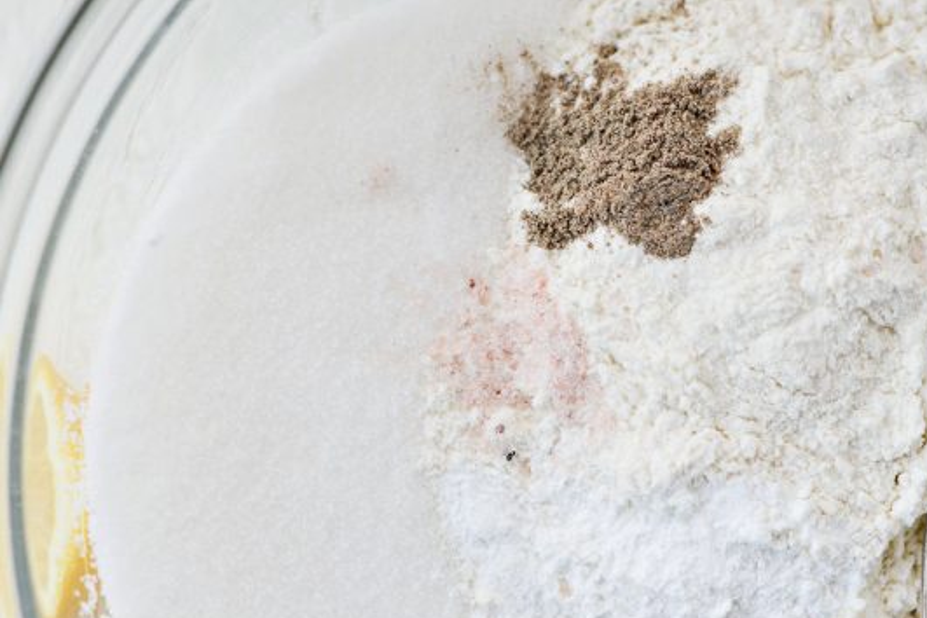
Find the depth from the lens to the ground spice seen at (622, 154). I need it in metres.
0.448
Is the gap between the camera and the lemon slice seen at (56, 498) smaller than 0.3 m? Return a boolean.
False
